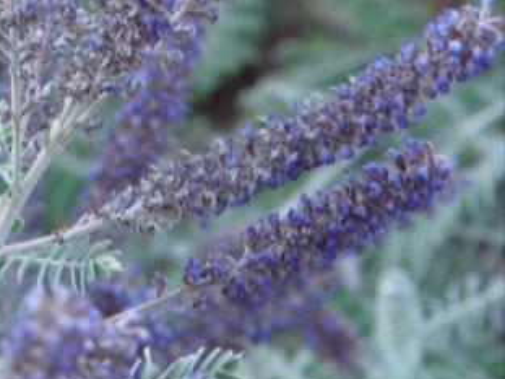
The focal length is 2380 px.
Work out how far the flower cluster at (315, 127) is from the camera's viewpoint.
Approximately 52.9 cm.
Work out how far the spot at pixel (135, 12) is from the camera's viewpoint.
Approximately 52.1 cm.
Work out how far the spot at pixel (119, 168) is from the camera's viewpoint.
Approximately 64.0 cm.
